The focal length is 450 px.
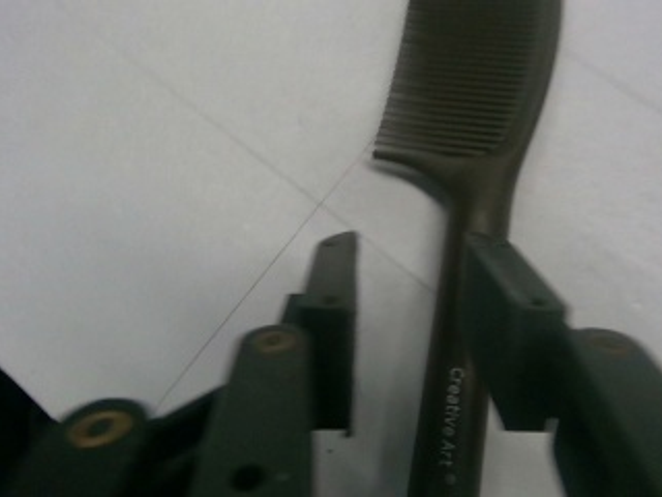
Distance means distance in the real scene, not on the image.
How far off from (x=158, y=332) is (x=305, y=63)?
104 millimetres

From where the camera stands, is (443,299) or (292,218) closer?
(443,299)

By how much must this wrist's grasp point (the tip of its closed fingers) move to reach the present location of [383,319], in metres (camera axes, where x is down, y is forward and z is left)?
(0.014, 0.029, 0.002)

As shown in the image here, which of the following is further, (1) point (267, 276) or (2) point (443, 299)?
(1) point (267, 276)

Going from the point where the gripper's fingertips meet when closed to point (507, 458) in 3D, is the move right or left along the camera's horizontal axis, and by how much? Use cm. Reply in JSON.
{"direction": "right", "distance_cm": 3.4}

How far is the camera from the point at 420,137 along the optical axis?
14.0cm

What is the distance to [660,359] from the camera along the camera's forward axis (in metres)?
0.12

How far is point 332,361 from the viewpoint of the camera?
80 mm

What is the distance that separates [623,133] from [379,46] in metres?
0.09

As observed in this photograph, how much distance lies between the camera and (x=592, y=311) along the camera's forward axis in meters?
0.13

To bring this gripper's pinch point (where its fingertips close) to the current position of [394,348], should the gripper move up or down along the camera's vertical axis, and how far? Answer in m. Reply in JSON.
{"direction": "down", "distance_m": 0.023}

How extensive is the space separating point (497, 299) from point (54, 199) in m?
0.15

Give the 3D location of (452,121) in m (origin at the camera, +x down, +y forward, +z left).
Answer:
(-0.040, 0.139, -0.038)

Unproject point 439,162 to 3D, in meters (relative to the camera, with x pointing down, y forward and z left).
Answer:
(-0.026, 0.135, -0.034)

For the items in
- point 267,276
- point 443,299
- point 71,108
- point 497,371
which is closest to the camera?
point 497,371

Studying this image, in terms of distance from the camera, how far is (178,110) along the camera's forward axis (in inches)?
6.43

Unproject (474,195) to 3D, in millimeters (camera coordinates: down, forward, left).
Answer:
(-16, 130, -43)

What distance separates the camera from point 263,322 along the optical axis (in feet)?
0.48

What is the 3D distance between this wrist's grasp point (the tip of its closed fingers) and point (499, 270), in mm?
32

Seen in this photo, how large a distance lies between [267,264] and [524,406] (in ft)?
0.31

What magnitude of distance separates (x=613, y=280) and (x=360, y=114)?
0.10 meters

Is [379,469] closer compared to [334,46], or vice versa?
[379,469]

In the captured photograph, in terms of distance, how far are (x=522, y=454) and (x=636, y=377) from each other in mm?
81

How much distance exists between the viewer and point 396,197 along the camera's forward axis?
0.477 feet

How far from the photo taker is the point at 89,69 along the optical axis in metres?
0.17

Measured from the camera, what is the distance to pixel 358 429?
13.6 cm

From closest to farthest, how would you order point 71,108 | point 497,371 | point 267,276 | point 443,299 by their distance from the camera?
1. point 497,371
2. point 443,299
3. point 267,276
4. point 71,108
